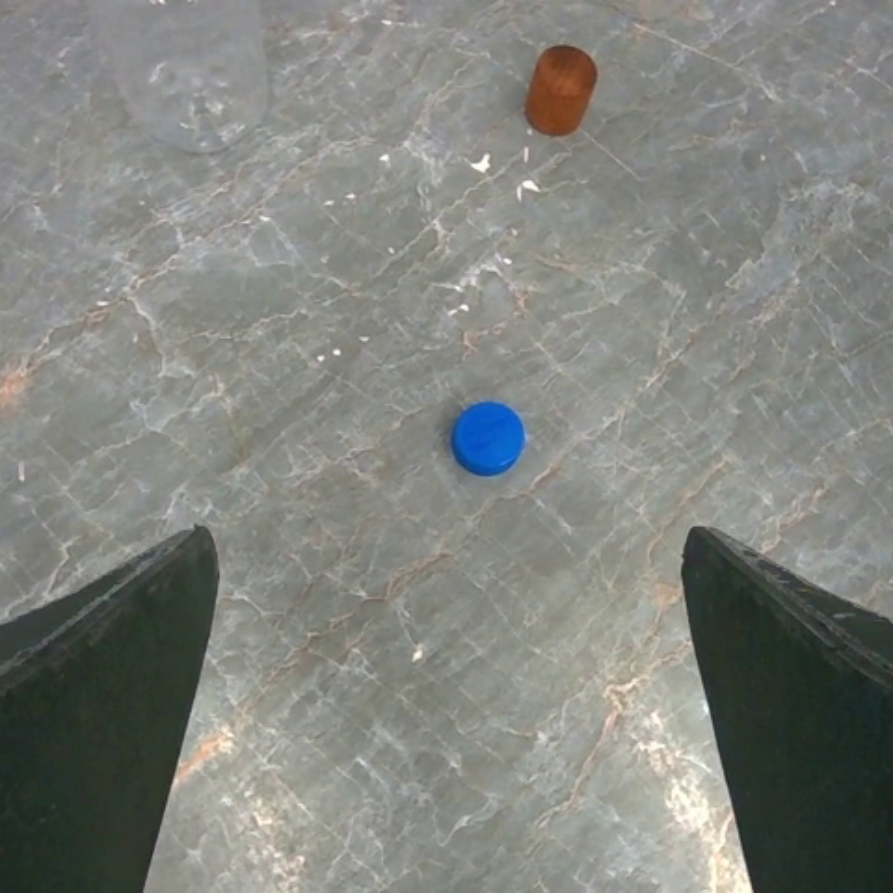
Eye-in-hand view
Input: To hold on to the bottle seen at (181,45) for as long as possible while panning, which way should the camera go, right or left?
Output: left
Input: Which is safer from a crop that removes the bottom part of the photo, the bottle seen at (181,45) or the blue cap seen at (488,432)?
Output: the bottle
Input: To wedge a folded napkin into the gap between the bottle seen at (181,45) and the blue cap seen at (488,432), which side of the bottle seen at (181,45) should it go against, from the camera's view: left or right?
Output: right
